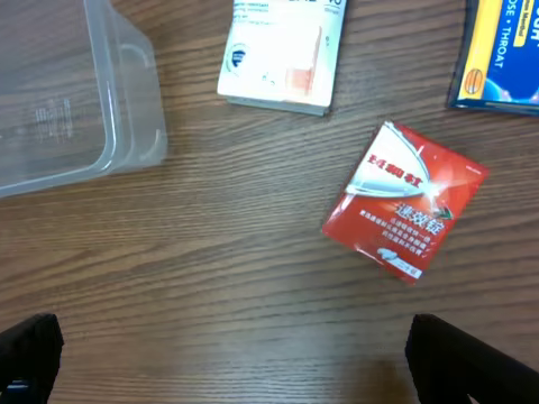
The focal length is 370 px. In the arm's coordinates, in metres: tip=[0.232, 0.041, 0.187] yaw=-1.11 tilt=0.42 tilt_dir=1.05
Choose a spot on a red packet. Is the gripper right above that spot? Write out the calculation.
Red packet: pixel (416, 183)
Spot straight below the gripper: (292, 225)
Error right in the image ≈ 0.081 m
Error up in the image ≈ 0.035 m
Image right, in the arm's axes = (cos(yaw), sin(yaw)) = (cos(-1.11), sin(-1.11)) = (0.445, -0.896)
Image up, in the arm's axes = (-sin(yaw), cos(yaw)) = (0.896, 0.445)
Move = error right × image right + error up × image up = 0.081 × (0.445, -0.896) + 0.035 × (0.896, 0.445) = (0.067, -0.057) m
Goal = tip + move = (0.232, 0.041) + (0.067, -0.057) = (0.299, -0.016) m
Distance to move = √(0.067² + (-0.057)²) = 0.088 m
Lined up (within 0.02 m)? 0.088 ≥ 0.02, so no
